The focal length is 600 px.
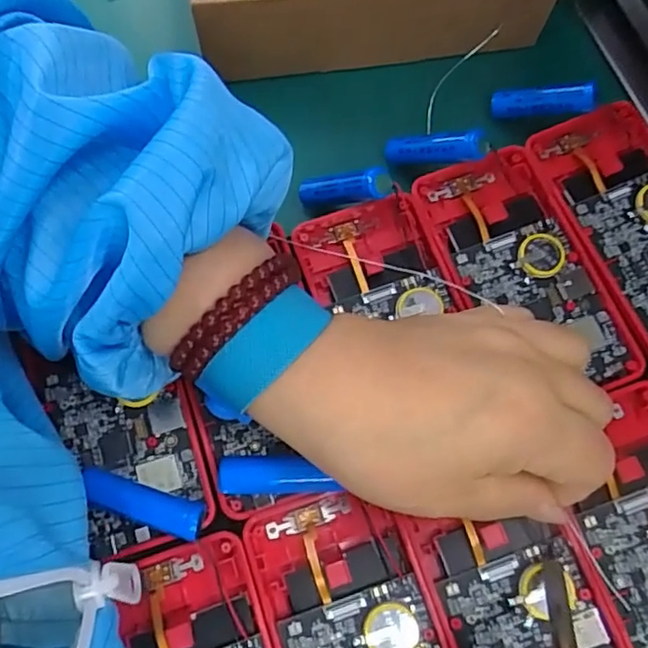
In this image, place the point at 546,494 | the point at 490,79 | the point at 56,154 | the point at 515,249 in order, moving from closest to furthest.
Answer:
1. the point at 56,154
2. the point at 546,494
3. the point at 515,249
4. the point at 490,79

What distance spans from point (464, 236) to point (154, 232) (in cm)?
16.4

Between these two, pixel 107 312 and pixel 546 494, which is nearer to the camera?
pixel 107 312

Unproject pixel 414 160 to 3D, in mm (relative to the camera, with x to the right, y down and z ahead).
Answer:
(45, -81, 299)

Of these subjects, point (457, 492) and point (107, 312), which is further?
point (457, 492)

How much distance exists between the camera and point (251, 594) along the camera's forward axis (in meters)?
0.233

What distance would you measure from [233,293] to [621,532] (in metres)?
0.182

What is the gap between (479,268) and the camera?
0.277 meters

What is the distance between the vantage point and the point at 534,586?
23.3 cm

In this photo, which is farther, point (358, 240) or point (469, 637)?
point (358, 240)

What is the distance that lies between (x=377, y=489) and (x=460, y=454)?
0.030m

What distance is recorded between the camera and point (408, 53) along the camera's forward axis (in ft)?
1.076

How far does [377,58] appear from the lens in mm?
327

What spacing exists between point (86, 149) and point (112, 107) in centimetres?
2.8

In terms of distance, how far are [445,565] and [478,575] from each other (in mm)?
13

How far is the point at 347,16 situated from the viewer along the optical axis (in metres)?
0.297

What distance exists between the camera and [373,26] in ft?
1.002

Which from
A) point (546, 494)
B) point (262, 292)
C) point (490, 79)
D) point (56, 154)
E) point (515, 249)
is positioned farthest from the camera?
point (490, 79)

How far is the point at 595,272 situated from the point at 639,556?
0.400ft

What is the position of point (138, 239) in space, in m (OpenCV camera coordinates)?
(-0.051, -0.024, 0.167)

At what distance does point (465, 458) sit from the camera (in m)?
0.193

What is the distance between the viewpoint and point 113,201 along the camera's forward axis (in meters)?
0.167

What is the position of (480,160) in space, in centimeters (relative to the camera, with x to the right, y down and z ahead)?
(7.6, -7.9, 29.0)
